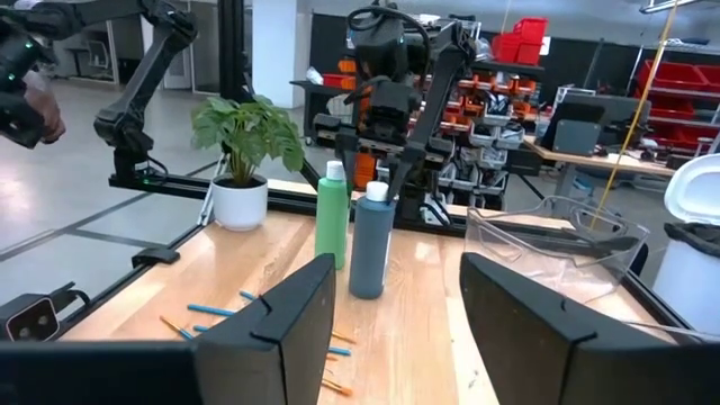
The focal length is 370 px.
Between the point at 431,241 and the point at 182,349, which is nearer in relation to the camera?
the point at 182,349

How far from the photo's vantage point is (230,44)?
657 mm

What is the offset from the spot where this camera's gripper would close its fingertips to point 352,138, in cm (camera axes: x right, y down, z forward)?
(-2.2, -10.1, 35.0)

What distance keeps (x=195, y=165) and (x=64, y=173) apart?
4.146 ft

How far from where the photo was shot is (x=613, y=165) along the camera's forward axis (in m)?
2.031

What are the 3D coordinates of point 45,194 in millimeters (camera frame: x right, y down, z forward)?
(-2527, -82, 2871)

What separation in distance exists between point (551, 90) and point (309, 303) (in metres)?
5.135

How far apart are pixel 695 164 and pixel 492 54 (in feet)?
3.837

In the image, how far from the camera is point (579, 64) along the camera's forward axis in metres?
4.309

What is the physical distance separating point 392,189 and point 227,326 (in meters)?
0.405

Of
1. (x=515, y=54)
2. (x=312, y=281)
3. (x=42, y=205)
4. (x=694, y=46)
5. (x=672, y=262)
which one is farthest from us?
(x=694, y=46)

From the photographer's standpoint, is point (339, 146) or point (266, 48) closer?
point (339, 146)

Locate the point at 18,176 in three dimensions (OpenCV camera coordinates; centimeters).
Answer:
(-300.1, -24.7, 314.5)

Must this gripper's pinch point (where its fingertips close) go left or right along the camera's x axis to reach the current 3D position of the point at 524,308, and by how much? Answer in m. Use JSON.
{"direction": "right", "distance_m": 0.021}

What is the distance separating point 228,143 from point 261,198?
0.117 meters

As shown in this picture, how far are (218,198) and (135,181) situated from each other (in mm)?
290

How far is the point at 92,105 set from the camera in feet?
17.261

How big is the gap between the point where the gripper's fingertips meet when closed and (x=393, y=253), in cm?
52.8

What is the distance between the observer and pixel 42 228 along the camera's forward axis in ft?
7.738

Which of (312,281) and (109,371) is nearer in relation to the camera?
(109,371)

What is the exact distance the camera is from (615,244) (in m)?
0.657

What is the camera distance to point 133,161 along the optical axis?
2.548ft

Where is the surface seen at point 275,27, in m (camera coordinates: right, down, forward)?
(-1.084, -2.198, 4.499)

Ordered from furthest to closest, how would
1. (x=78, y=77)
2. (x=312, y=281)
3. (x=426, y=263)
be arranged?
(x=78, y=77) > (x=426, y=263) > (x=312, y=281)

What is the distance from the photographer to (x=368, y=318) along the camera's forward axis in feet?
1.519

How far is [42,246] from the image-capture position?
2.164 meters

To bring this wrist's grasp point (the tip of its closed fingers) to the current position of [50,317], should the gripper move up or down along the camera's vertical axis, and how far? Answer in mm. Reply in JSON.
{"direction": "down", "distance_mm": 98}
